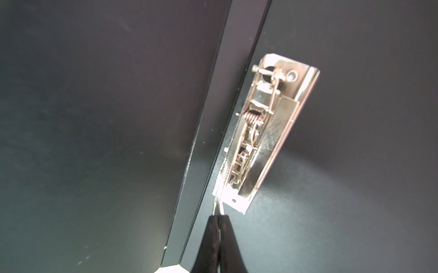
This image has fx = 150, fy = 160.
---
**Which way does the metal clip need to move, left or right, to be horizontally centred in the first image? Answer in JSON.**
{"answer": "left"}

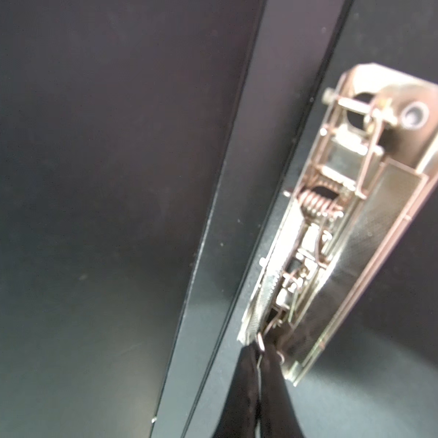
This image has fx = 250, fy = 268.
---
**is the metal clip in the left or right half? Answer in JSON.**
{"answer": "right"}

